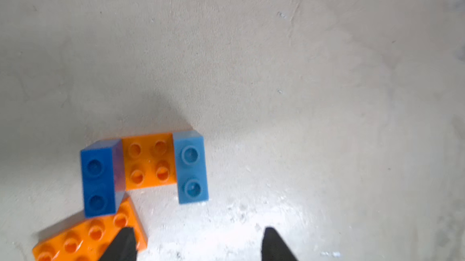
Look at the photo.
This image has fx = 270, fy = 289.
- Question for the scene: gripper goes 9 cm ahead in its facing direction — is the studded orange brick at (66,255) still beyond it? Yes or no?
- no
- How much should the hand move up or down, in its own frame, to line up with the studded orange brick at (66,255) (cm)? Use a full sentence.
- In gripper coordinates, the vertical delta from the gripper's pointing axis to the studded orange brick at (66,255) is 7.1 cm down.
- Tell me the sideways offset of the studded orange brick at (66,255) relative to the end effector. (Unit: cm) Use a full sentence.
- The horizontal offset in the image from the tool tip to the studded orange brick at (66,255) is 8.2 cm to the left.
